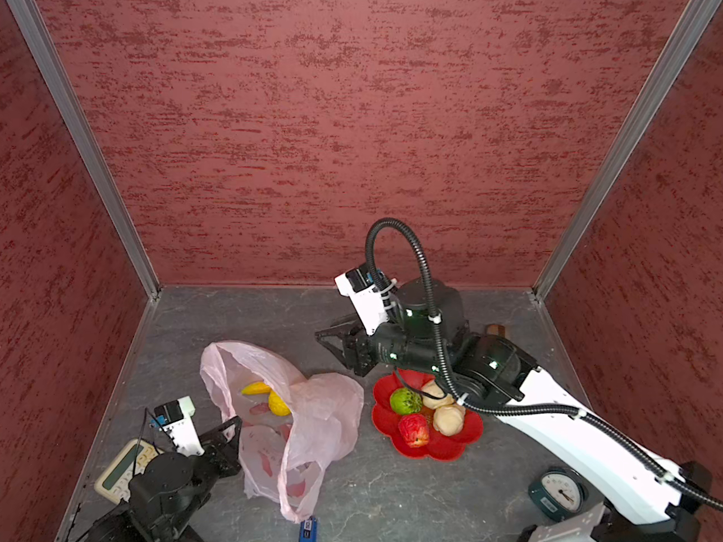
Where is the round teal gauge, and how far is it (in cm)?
(554, 497), 80.2 cm
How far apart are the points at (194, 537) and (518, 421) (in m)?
0.551
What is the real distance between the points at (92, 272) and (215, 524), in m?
0.644
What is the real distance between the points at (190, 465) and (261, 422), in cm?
44.9
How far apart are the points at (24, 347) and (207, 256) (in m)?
0.544
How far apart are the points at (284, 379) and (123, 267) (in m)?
0.659
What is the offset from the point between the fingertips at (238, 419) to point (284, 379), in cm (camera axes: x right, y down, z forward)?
7.4, -6.4, 5.0
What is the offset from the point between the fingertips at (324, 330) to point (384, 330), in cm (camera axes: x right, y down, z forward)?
8.2, 0.0, -8.7
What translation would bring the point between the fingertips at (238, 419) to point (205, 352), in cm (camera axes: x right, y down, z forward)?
-7.0, -11.4, 4.2
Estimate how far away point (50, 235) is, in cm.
82.2
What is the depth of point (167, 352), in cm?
108.8
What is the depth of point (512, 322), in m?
1.171
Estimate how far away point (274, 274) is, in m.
1.238
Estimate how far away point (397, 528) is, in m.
0.814
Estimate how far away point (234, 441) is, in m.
0.670
